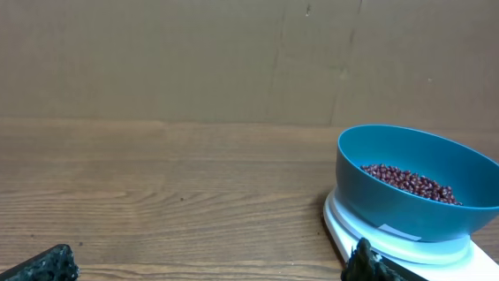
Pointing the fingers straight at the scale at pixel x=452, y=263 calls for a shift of 233 millimetres right and 143 millimetres down.
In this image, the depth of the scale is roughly 280 millimetres.
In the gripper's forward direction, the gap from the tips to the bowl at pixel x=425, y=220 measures 135 millimetres.
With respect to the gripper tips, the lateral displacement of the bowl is 187 millimetres right.
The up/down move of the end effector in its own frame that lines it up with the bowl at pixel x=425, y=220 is 89 millimetres down.
